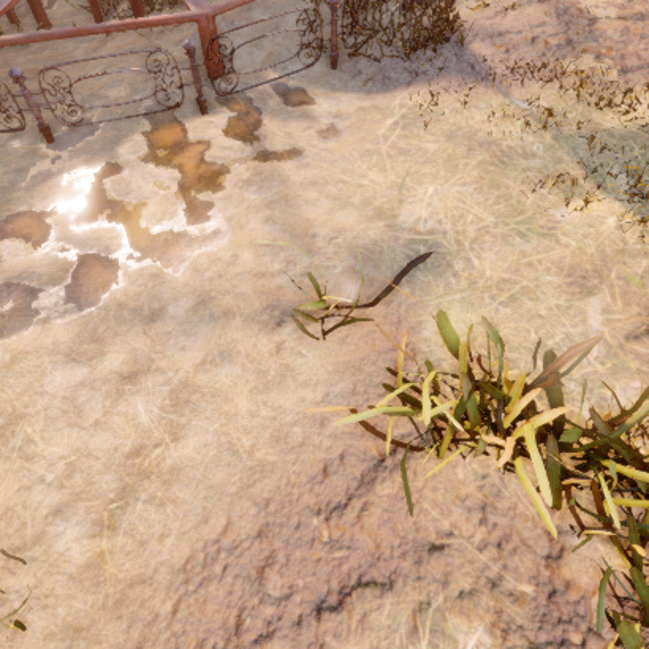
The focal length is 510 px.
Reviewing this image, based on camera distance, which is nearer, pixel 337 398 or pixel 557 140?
pixel 337 398

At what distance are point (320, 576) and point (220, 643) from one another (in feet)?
2.24

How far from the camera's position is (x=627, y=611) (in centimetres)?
326

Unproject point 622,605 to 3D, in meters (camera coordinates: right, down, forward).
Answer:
(1.67, 1.55, 3.17)

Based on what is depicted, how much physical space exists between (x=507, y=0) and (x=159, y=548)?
841 centimetres

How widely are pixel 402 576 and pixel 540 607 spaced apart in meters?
0.80

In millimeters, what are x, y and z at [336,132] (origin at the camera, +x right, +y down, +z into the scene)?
(136, -2382, 6011)

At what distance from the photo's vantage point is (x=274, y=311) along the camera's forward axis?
14.7 ft

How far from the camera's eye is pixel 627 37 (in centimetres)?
676

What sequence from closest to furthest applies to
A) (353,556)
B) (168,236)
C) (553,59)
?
(353,556)
(168,236)
(553,59)

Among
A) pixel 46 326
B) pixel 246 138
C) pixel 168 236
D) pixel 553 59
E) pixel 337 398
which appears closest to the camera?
pixel 337 398

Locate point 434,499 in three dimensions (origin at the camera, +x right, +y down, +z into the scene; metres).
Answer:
(0.72, 1.14, 3.59)

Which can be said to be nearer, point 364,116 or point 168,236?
point 168,236

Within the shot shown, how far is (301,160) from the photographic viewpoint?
570 cm

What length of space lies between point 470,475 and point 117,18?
371 inches

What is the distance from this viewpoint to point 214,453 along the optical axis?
12.5ft

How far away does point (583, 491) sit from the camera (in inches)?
142

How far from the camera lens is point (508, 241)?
4.84m

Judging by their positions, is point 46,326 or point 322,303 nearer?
point 322,303

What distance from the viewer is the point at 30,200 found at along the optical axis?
5.45 m

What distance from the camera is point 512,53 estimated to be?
6555 millimetres

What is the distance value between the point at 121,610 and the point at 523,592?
2.45m

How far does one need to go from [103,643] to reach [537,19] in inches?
339
